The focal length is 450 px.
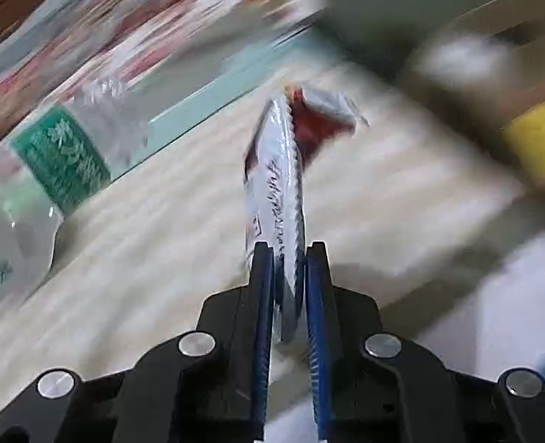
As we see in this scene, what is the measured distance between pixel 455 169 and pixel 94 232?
260 millimetres

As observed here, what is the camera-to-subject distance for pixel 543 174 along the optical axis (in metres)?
0.19

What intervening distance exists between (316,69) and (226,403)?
305 mm

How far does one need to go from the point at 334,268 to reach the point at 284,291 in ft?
0.29

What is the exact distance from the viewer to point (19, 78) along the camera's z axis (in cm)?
148.2

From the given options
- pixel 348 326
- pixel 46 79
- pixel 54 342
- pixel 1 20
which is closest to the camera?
pixel 348 326

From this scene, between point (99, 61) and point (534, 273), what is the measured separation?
4.746ft

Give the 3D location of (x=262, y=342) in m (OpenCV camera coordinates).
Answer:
(-0.002, 0.024, 0.087)

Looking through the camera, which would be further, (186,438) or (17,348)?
(17,348)

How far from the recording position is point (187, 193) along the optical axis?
30.4cm

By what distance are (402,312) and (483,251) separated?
0.128ft

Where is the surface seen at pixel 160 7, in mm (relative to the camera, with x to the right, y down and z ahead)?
(-397, -726, 1414)

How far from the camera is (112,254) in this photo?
29.3 cm

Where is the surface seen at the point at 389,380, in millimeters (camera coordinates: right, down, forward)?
(20, 29, 76)

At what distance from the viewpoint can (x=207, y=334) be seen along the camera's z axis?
0.09 m

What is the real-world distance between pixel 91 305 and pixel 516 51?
1.025 feet

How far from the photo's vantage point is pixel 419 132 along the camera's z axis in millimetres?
225

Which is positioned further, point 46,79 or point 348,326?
point 46,79

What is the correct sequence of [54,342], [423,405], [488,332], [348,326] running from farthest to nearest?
[54,342] → [488,332] → [348,326] → [423,405]

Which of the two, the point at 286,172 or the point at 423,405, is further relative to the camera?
the point at 286,172

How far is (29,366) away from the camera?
0.25m

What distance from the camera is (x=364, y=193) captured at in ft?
0.73

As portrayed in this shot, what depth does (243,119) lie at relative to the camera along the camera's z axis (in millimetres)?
348
